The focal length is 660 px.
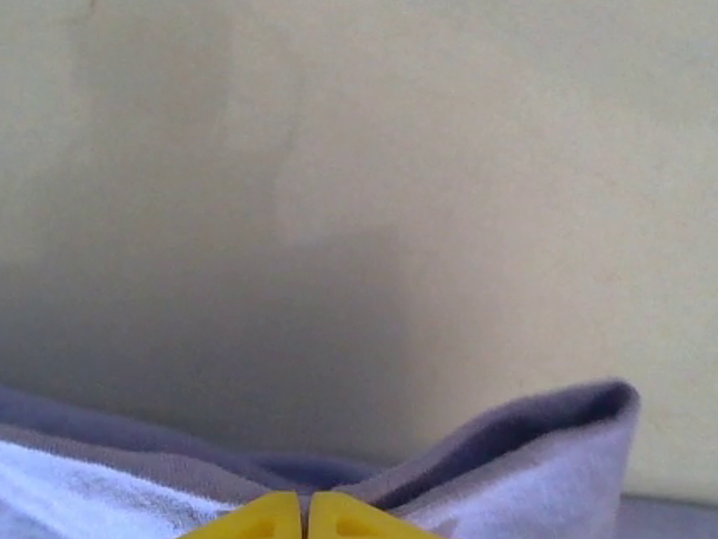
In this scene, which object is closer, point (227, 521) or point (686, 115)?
point (227, 521)

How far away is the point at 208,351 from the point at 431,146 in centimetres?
6.7

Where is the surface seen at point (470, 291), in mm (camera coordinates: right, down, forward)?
(26, 5, 160)

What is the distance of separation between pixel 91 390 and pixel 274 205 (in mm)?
57

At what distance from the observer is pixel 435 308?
0.159 metres

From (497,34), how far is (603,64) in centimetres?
2.7

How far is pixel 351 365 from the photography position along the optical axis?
15.7 centimetres

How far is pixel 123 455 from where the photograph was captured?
0.130m

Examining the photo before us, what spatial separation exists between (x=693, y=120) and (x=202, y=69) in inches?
4.52

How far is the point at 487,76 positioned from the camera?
0.145m

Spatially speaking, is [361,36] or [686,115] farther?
[686,115]

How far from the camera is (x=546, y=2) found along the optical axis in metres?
0.144

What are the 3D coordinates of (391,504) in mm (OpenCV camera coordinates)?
(6, 43, 120)

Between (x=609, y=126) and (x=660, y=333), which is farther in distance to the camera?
(x=660, y=333)

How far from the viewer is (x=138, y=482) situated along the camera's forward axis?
0.120 meters

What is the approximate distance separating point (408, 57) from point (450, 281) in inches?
2.02

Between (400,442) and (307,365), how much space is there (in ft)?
0.112

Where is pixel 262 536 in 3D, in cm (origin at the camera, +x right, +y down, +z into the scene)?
(-1.2, 3.2, 7.8)

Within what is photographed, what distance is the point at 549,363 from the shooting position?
0.566 feet

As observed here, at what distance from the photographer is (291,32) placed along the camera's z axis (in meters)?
0.131

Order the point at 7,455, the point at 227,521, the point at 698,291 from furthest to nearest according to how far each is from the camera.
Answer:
the point at 698,291, the point at 7,455, the point at 227,521

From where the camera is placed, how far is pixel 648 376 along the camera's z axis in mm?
183

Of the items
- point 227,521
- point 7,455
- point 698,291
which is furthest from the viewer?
point 698,291
